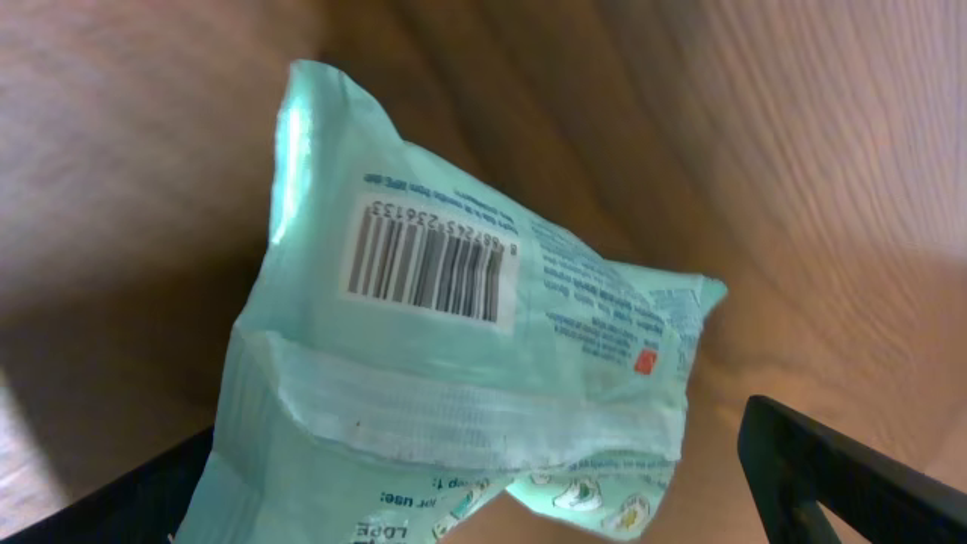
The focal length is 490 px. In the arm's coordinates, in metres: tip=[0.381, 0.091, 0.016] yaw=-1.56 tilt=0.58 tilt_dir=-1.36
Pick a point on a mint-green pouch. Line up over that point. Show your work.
Mint-green pouch: at (458, 360)
Spot straight below the gripper: (478, 450)
Offset right in the picture ≈ -0.008 m
Offset up in the picture ≈ 0.024 m
Picture right, in the arm's axes = (cos(yaw), sin(yaw)) = (cos(-1.56), sin(-1.56)) = (0.011, -1.000)
Picture up, in the arm's axes = (-sin(yaw), cos(yaw)) = (1.000, 0.011)
Move = offset right * picture right + offset up * picture up = -0.008 * (0.011, -1.000) + 0.024 * (1.000, 0.011) = (0.024, 0.008) m
New position = tip + move = (0.381, 0.091) + (0.024, 0.008) = (0.405, 0.099) m
Length of the move = sqrt(0.024^2 + 0.008^2) = 0.025 m
Lined up already (within 0.02 m)? 0.025 >= 0.02, so no
